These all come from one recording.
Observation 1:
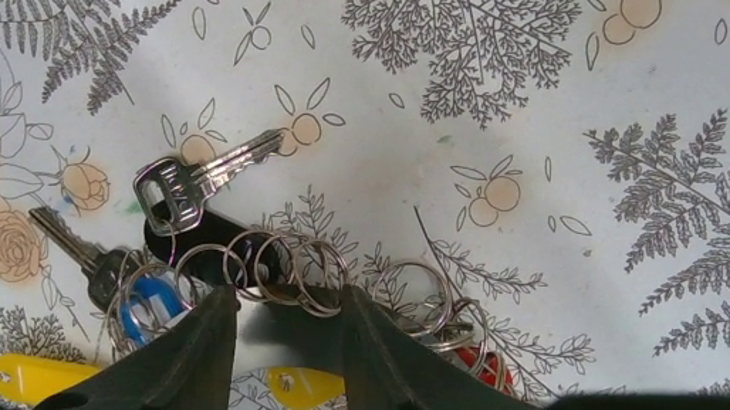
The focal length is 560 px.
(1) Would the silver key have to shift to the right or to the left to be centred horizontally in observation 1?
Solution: right
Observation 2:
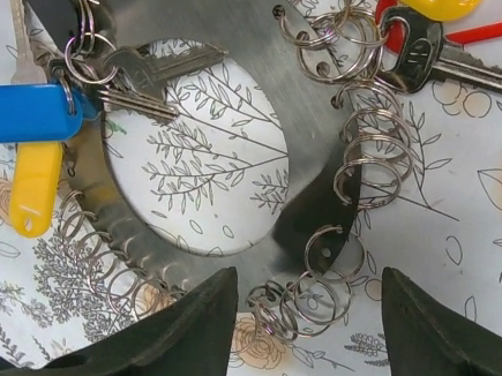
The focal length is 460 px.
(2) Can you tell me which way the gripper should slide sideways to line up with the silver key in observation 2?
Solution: left
